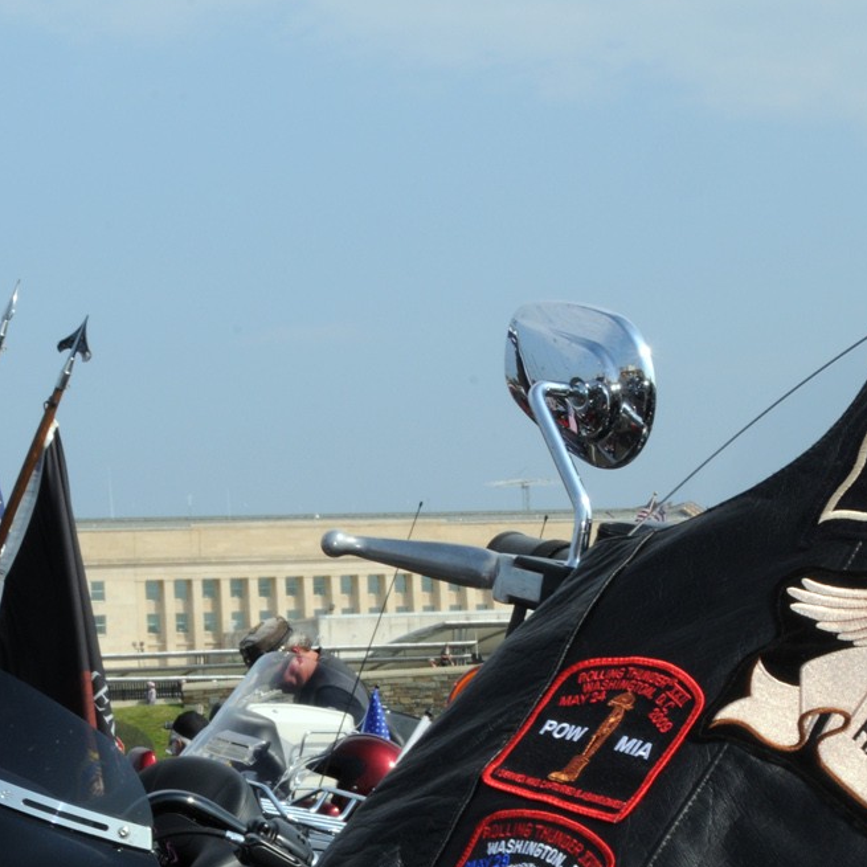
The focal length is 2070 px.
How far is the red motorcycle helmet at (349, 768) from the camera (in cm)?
543.0
